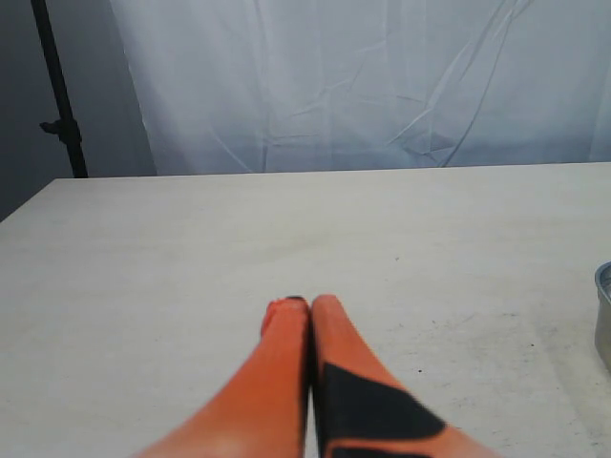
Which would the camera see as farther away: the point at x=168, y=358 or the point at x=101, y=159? the point at x=101, y=159
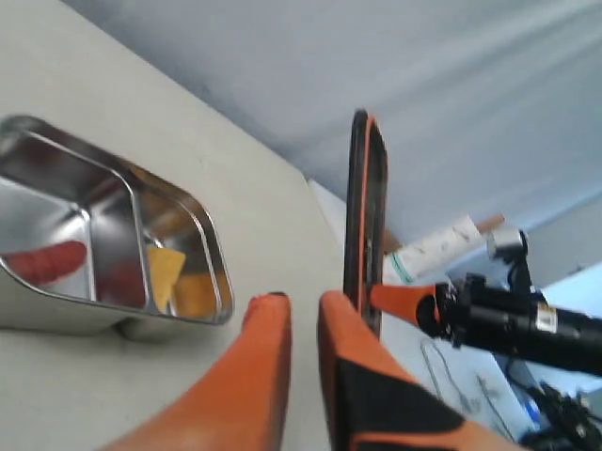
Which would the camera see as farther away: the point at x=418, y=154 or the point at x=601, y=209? the point at x=601, y=209
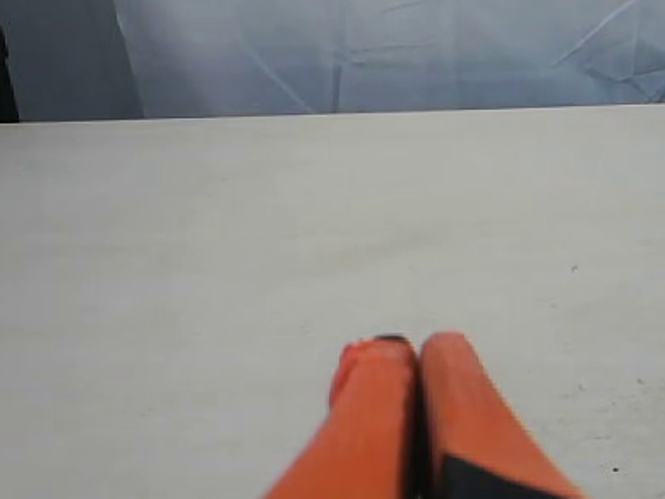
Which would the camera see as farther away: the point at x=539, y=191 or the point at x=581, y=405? the point at x=539, y=191
